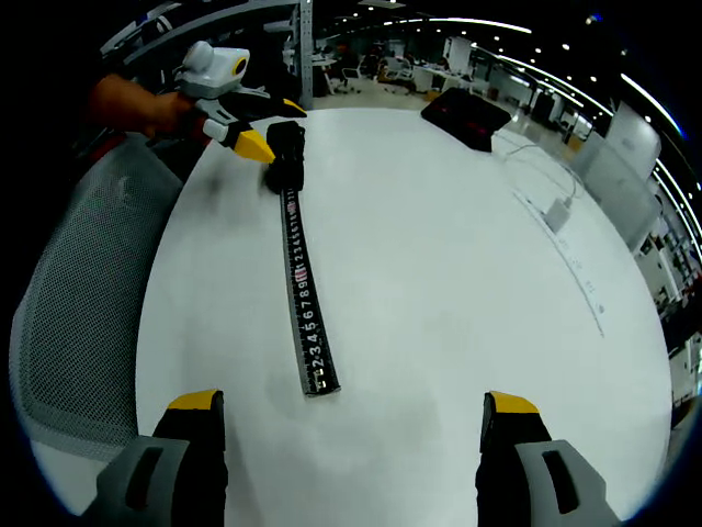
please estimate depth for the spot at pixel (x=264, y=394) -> 15.3cm.
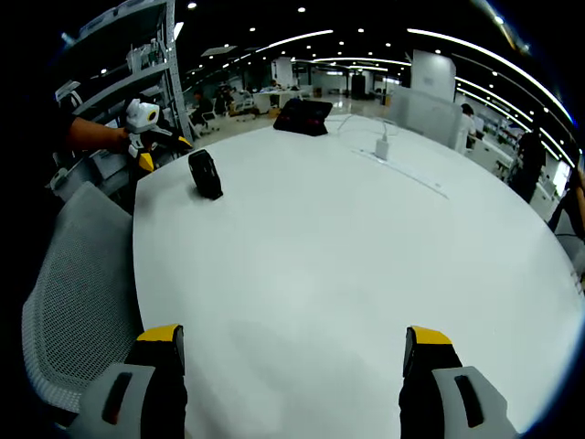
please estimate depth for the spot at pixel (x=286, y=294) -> 20.3cm.
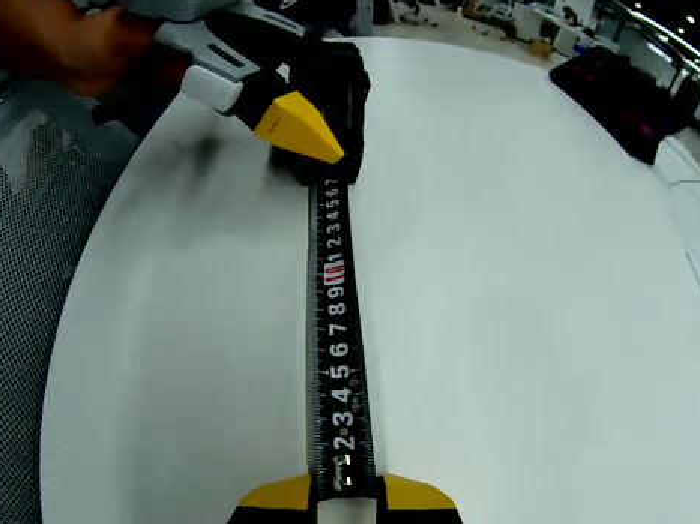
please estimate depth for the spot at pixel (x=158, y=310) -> 15.4cm.
